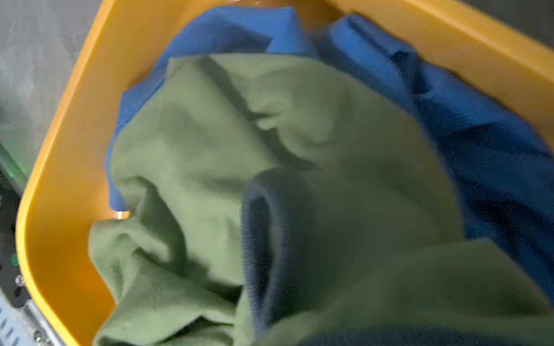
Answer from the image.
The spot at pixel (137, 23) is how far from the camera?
about 23.6 cm
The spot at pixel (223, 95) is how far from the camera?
about 19.0 cm
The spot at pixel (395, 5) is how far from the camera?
about 18.3 cm
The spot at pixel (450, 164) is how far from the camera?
about 20.9 cm
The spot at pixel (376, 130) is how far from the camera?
about 17.3 cm
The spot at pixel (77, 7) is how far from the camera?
about 31.3 cm
